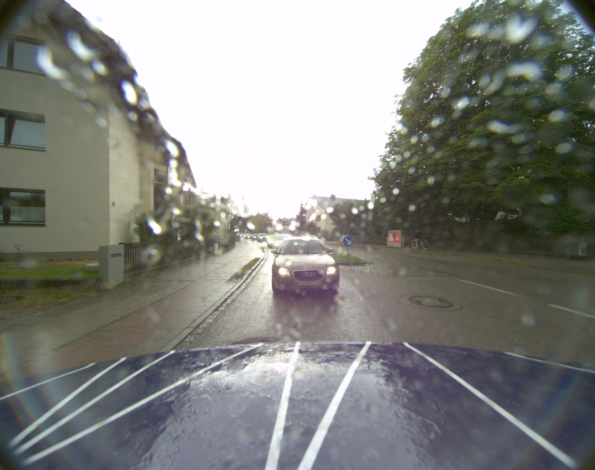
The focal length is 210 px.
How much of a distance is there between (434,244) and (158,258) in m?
17.6

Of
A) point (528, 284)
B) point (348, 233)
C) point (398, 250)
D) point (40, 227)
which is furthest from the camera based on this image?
point (348, 233)

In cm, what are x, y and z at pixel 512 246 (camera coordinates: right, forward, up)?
(1151, 1123, -50)

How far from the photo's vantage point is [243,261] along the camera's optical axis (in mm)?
11903

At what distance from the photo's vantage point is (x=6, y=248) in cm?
780

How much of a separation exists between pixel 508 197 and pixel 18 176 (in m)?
20.5

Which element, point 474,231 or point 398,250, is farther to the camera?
point 398,250

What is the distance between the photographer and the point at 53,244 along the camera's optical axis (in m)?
8.27

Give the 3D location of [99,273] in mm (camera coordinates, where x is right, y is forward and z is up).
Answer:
(-5661, 5921, -1017)

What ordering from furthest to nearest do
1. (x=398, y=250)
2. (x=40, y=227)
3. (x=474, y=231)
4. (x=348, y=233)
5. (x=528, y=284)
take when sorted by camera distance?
(x=348, y=233) > (x=398, y=250) > (x=474, y=231) > (x=40, y=227) > (x=528, y=284)

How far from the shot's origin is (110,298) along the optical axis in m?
5.12

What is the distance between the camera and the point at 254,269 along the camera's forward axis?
9536 mm

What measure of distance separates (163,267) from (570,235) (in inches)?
667

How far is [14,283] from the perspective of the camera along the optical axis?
508 cm

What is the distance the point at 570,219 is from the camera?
351 inches

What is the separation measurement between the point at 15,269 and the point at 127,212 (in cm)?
472

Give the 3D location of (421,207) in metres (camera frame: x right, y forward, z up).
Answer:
(8.07, 13.73, 1.97)

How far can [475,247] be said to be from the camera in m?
13.1

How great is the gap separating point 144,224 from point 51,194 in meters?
3.30

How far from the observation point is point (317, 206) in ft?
160

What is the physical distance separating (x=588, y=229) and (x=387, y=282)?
9.77 metres

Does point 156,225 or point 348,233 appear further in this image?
point 348,233

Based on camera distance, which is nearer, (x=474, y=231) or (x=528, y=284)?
(x=528, y=284)
